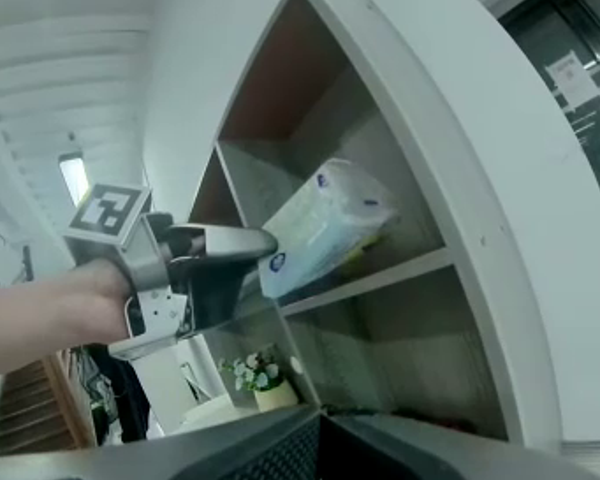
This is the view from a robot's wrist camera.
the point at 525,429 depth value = 11.7 cm
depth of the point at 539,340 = 17.7 cm
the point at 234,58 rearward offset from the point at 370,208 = 36.8 cm
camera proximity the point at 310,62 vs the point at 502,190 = The point at 502,190
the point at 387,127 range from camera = 31.0 cm
